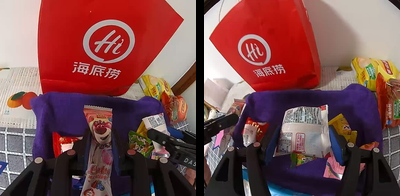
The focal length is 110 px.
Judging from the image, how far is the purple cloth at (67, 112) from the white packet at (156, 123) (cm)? Looks like 17.6 cm.
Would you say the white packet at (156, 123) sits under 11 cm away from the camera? no
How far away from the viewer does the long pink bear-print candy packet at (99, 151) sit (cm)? The camera is 10.3 cm from the long pink bear-print candy packet at (99, 151).
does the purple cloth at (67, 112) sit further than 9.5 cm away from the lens yes
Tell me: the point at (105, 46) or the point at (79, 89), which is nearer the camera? That would be the point at (105, 46).
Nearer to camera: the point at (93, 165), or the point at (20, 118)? The nearer one is the point at (93, 165).
